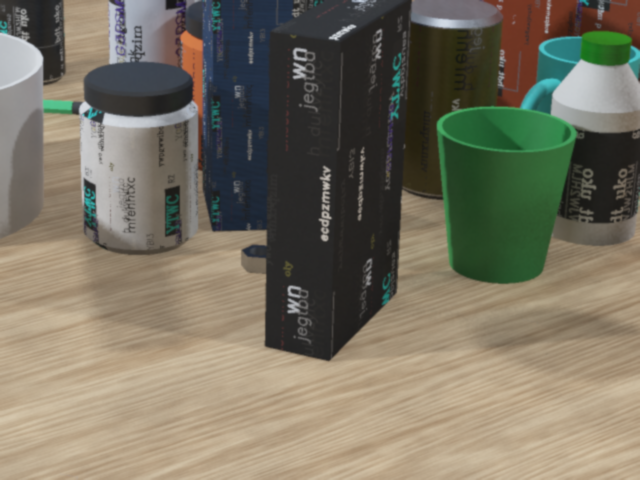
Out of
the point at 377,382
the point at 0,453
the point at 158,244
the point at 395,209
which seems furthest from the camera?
the point at 158,244

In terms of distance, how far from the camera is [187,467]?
779 mm

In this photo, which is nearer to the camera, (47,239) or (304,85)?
(304,85)

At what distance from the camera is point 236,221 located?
1.042 meters

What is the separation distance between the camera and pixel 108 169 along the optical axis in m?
0.982

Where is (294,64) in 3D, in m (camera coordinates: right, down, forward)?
(-0.013, -0.087, 0.830)

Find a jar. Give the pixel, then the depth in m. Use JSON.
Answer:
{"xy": [139, 157], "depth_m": 0.976}

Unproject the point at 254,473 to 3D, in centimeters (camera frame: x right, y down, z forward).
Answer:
(-3.0, 10.8, 77.6)

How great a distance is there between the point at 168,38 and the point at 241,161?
16.3cm

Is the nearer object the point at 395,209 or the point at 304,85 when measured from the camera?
the point at 304,85

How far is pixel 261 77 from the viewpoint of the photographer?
1.008 metres

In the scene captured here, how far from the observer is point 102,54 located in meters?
1.388

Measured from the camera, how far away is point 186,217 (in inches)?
39.67

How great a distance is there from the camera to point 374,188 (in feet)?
2.945

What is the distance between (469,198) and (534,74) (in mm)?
246

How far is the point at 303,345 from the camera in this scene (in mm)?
886

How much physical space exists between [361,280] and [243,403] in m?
0.108

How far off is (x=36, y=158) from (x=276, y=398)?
0.283m

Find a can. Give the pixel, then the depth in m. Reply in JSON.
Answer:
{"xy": [446, 79], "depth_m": 1.068}
